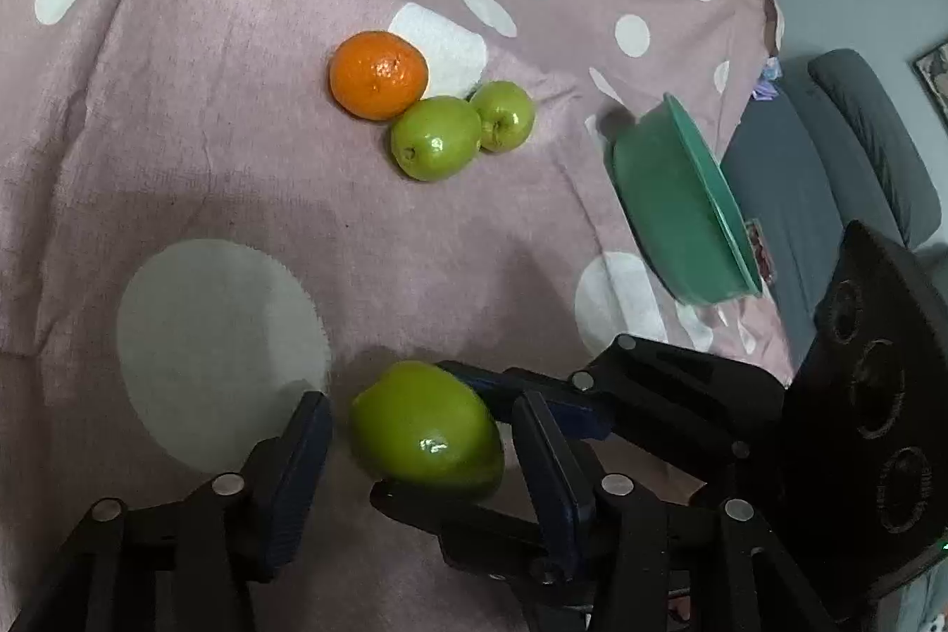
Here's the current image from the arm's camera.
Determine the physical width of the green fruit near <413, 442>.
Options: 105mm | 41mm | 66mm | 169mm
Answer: 41mm
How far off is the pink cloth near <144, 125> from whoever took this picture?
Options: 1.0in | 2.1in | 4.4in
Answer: 4.4in
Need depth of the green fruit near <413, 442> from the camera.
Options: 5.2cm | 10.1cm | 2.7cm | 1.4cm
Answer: 10.1cm
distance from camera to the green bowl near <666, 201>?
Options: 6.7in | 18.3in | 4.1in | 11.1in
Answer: 11.1in
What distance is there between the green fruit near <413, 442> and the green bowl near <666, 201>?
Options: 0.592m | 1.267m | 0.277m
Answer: 0.277m
